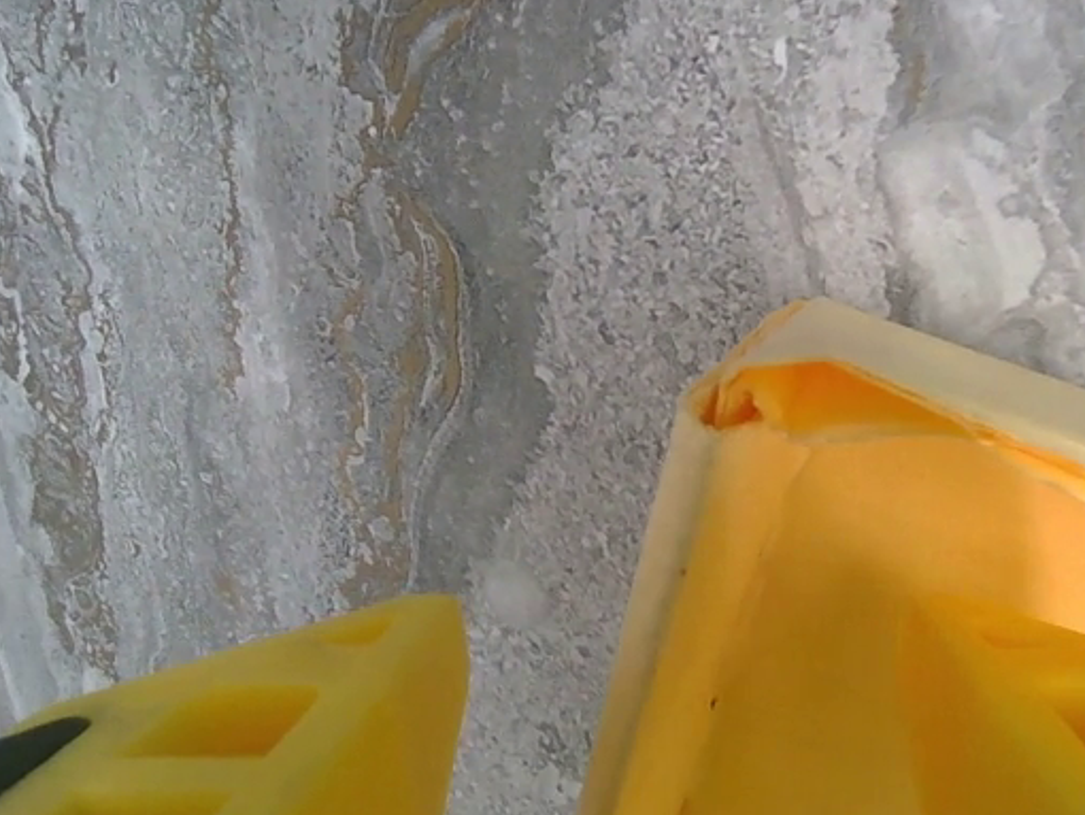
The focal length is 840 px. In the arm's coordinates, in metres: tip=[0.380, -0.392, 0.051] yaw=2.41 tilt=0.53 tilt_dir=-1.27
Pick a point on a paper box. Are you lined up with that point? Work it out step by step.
Paper box: pixel (828, 522)
Where the gripper would land: (762, 552)
Error right in the image ≈ 0.008 m
Error up in the image ≈ 0.006 m
Image right, in the arm's axes = (cos(yaw), sin(yaw)) = (cos(2.41), sin(2.41)) = (-0.744, 0.668)
Image up, in the arm's axes = (-sin(yaw), cos(yaw)) = (-0.668, -0.744)
Move = error right × image right + error up × image up = 0.008 × (-0.744, 0.668) + 0.006 × (-0.668, -0.744) = (-0.010, 0.001) m
New position = tip + move = (0.380, -0.392) + (-0.010, 0.001) = (0.370, -0.391) m
Length of the move = √((-0.010)² + 0.001²) = 0.010 m
Lined up (within 0.02 m)? 0.010 < 0.02, so yes
